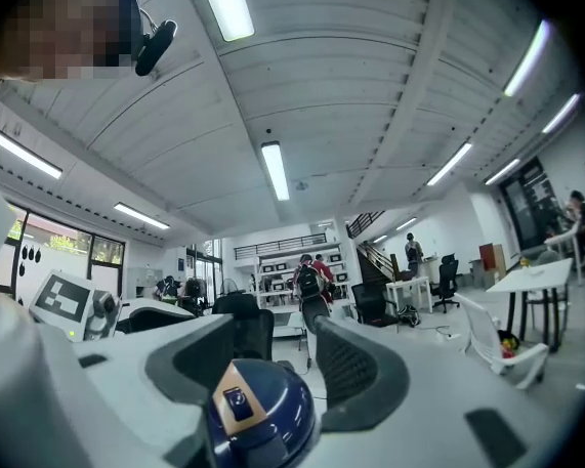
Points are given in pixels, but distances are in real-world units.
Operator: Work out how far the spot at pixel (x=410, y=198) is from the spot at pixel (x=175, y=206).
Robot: 5.66 m.
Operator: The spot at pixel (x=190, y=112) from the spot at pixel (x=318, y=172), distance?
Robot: 2.03 m.
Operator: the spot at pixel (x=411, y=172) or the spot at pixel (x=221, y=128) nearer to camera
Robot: The spot at pixel (x=221, y=128).
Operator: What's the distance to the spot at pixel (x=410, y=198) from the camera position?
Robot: 3.74 m.
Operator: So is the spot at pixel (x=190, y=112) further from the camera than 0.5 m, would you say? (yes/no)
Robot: Yes.
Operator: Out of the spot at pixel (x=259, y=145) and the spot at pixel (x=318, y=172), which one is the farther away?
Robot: The spot at pixel (x=318, y=172).
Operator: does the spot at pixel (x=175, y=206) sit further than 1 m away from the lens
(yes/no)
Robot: Yes.
